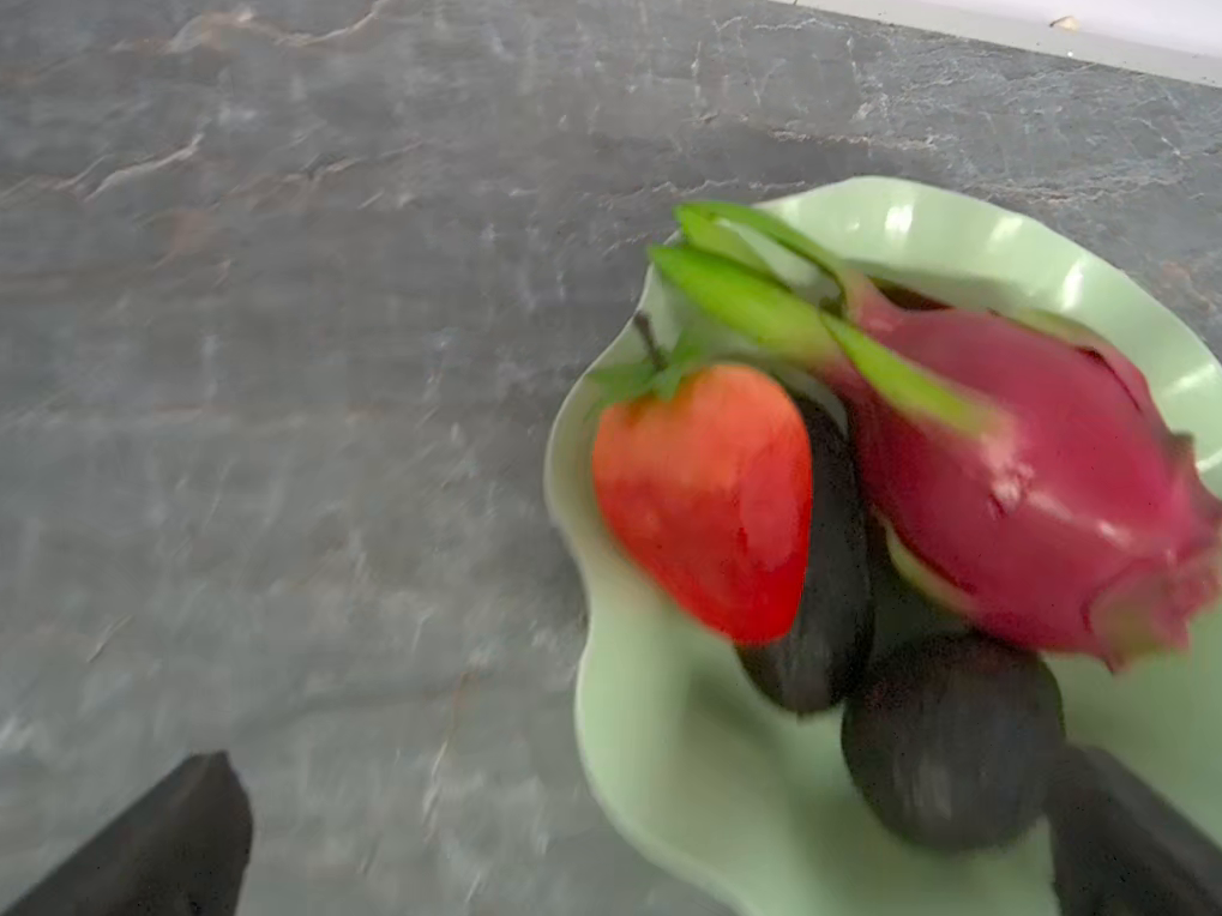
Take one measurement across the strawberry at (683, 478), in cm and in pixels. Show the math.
Physical size: about 5.7 cm
Endpoints: (593, 476), (812, 482)
Size in the image = sqrt((812 - 593)^2 + (482 - 476)^2) = 219 px
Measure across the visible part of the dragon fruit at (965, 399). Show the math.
Physical size: about 7.4 cm
Endpoints: (863, 482), (1066, 319)
Size in the image = sqrt((1066 - 863)^2 + (482 - 319)^2) = 260 px
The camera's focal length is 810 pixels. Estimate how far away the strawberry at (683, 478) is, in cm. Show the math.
Depth = focal length * physical size / size in the image = 810 * 5.7 / 219 = 21.1 cm
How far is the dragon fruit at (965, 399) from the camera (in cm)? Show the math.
Depth = focal length * physical size / size in the image = 810 * 7.4 / 260 = 23.1 cm
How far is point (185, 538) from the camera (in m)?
0.260
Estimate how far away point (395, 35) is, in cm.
34.5
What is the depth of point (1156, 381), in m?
0.262
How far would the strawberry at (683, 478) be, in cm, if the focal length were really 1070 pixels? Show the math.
Depth = focal length * physical size / size in the image = 1070 * 5.7 / 219 = 27.8 cm
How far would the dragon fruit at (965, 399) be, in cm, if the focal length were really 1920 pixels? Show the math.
Depth = focal length * physical size / size in the image = 1920 * 7.4 / 260 = 54.6 cm
